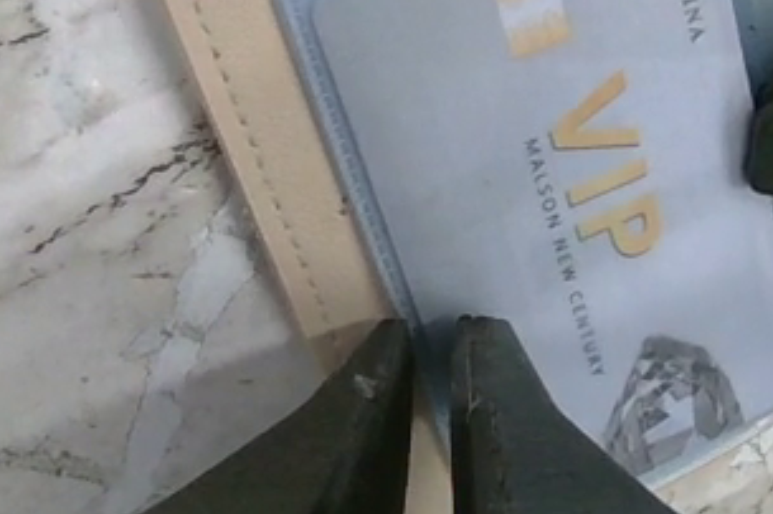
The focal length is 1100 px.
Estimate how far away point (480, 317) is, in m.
0.14
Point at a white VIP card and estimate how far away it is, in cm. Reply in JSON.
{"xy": [533, 51], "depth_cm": 14.5}
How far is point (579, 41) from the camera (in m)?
0.15
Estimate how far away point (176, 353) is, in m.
0.14
